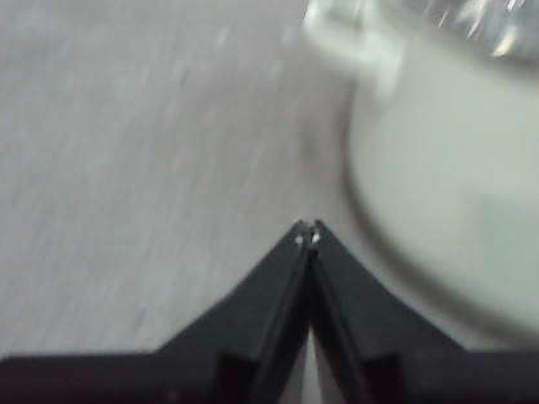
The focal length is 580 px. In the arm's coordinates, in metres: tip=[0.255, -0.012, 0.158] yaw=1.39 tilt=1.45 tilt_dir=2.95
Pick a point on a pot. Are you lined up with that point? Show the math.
Pot: at (492, 186)
Going straight down, the gripper lands: below the image
Error right in the image ≈ 0.079 m
Error up in the image ≈ 0.097 m
Image right, in the arm's axes = (cos(yaw), sin(yaw)) = (cos(1.39), sin(1.39)) = (0.180, 0.984)
Image up, in the arm's axes = (-sin(yaw), cos(yaw)) = (-0.984, 0.180)
Move = error right × image right + error up × image up = 0.079 × (0.180, 0.984) + 0.097 × (-0.984, 0.180) = (-0.081, 0.095) m
New position = tip + move = (0.255, -0.012) + (-0.081, 0.095) = (0.174, 0.083) m
Length of the move = √((-0.081)² + 0.095²) = 0.125 m
Lined up (within 0.02 m)? 0.125 ≥ 0.02, so no
